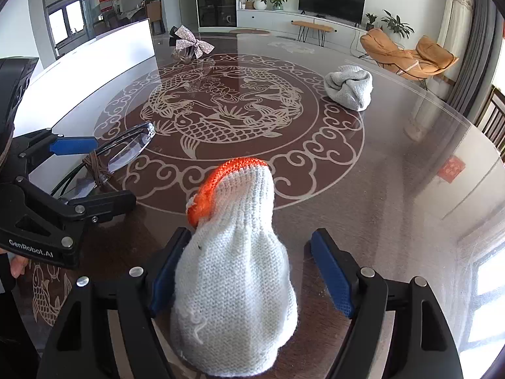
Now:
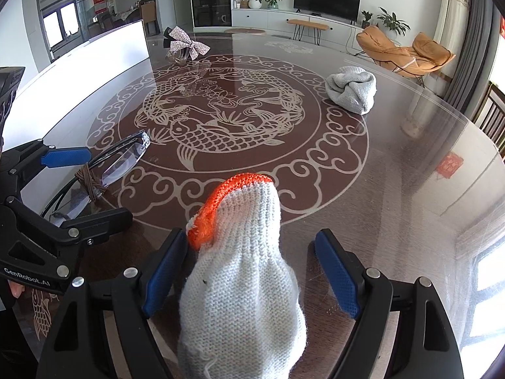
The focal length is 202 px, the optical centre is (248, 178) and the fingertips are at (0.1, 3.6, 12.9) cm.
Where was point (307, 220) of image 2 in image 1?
[301, 206]
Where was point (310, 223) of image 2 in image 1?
[304, 208]
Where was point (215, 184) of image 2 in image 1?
[214, 169]
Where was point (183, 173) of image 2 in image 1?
[185, 161]
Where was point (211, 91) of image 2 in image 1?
[214, 87]
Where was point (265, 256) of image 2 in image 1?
[257, 229]
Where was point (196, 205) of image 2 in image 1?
[197, 189]
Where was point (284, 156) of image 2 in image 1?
[281, 147]
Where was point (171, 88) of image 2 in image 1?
[176, 84]
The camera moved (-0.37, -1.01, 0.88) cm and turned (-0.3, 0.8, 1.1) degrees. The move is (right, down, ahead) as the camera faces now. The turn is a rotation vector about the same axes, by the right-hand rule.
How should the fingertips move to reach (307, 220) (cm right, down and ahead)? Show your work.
In image 1: (301, 206)
Lens distortion: too large to triangulate
Depth ≈ 12.8 cm
Right of the camera ≈ 3.9 cm
Down from the camera ≈ 2.8 cm
From the fingertips = (right, down, depth) - fingertips = (3.9, 2.8, 12.8) - (0.1, 3.6, 12.9) = (3.8, -0.8, -0.1) cm
Between the fingers? maybe
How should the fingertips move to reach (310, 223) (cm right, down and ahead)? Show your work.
In image 1: (304, 208)
Lens distortion: small
Without the rotation = (304, 208) rotated by (0.3, -0.8, -1.1) degrees = (301, 206)
Shift in y = 206 - 223 = -17 px
Pixels from centre = 206 - 178 = 28 px
Depth = (focal length * move down - pixels from centre * move ahead) / shift = (202 * (-1.01) - 28 * 0.88) / (-17) = (-204.02 - 24.64) / (-17) = -228.66 / (-17) = 13.5 cm
Right of the camera ≈ 4.3 cm
Down from the camera ≈ 3.2 cm
From the fingertips = (right, down, depth) - fingertips = (4.3, 3.2, 13.5) - (0.1, 3.6, 12.9) = (4.2, -0.4, 0.6) cm
Between the fingers? maybe
